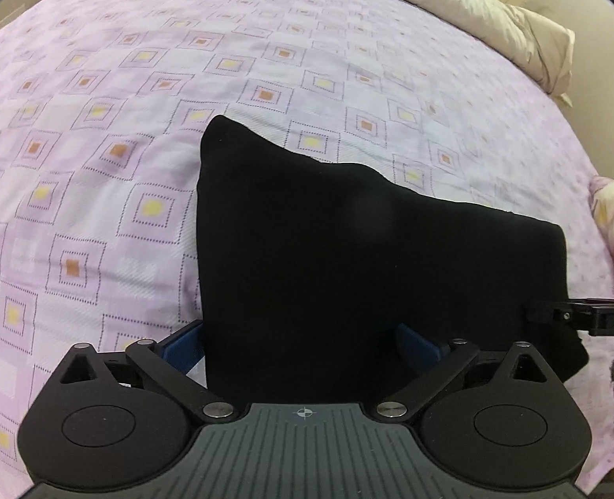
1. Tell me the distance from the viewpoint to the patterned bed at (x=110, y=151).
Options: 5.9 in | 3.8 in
5.9 in
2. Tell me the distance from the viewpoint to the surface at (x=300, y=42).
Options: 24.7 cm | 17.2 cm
24.7 cm
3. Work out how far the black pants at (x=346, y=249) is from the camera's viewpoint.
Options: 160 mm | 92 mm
160 mm
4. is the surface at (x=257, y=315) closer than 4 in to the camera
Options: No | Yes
No
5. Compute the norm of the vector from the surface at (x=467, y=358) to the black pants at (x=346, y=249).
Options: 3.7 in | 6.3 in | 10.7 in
3.7 in
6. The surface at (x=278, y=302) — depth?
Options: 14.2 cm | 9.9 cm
14.2 cm
